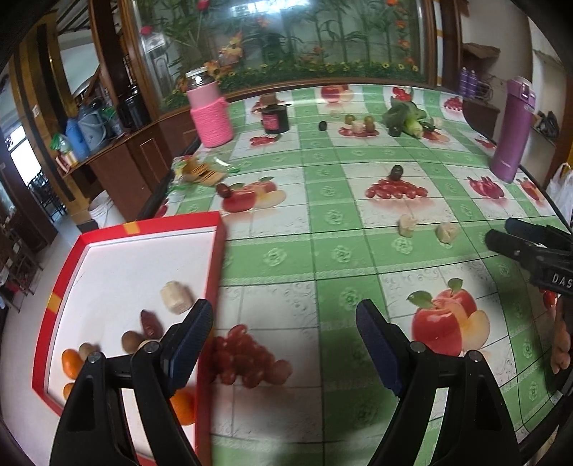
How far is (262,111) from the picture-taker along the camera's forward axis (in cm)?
42.2

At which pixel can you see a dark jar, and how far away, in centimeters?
[274, 119], 42.3 centimeters

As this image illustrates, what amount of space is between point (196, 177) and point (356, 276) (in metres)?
0.290

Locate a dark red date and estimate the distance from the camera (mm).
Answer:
[149,323], 159 mm

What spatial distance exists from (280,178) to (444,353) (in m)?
0.296

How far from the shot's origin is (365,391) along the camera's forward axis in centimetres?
12.4

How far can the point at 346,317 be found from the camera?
0.546 feet

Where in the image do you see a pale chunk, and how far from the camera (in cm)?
(174, 298), 16.9 cm

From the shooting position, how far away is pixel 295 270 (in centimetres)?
20.8

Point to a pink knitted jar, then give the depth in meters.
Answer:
(212, 114), 0.393 meters

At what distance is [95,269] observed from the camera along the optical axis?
223 mm

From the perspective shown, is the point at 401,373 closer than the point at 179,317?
Yes

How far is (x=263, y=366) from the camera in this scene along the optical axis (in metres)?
0.148

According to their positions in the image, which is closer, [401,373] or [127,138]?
[401,373]

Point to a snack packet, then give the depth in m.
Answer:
(201, 173), 0.341 m

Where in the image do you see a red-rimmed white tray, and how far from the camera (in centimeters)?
(215, 258), 20.4 centimeters

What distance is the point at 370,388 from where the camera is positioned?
0.408ft

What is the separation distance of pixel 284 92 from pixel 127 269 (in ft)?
1.799

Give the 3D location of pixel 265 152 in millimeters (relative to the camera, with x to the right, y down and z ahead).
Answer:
(-38, -146, 385)

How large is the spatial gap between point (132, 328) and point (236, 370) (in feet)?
0.384

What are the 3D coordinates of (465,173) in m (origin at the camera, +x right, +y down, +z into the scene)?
(0.313, -0.107, 0.284)

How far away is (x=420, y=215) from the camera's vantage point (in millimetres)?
233

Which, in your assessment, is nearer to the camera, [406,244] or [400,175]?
[406,244]
